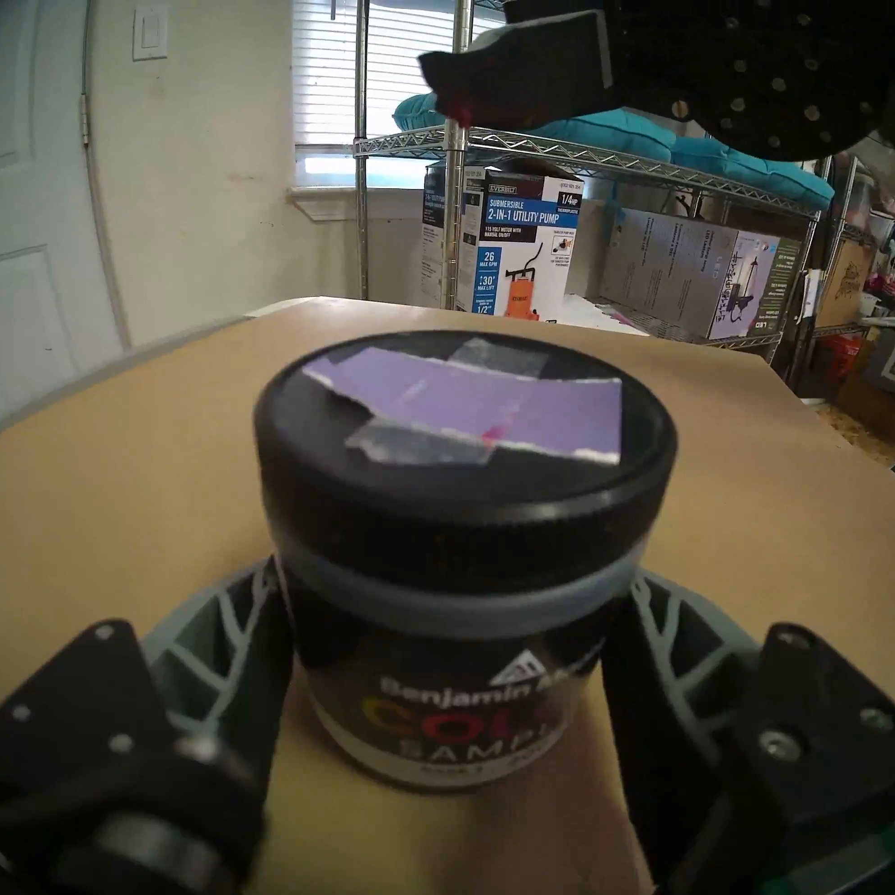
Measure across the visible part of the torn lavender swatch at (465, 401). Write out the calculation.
True size ≈ 5.4 cm
Edge pixels: (322, 383), (620, 422)
Size in the image = √((620 − 322)² + (422 − 383)²) = 301 px
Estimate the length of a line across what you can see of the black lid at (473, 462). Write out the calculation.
True size ≈ 6.3 cm
Edge pixels: (257, 445), (667, 479)
Size in the image = √((667 − 257)² + (479 − 445)²) = 411 px
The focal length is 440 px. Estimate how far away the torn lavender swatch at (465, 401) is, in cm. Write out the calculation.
Distance = focal length × true size ÷ size in the image = 440 × 5.4 ÷ 301 = 7.9 cm
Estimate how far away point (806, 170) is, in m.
0.968
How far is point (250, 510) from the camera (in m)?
0.162
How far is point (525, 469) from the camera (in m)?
0.062
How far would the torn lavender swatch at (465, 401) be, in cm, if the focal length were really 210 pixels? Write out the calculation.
Distance = focal length × true size ÷ size in the image = 210 × 5.4 ÷ 301 = 3.8 cm
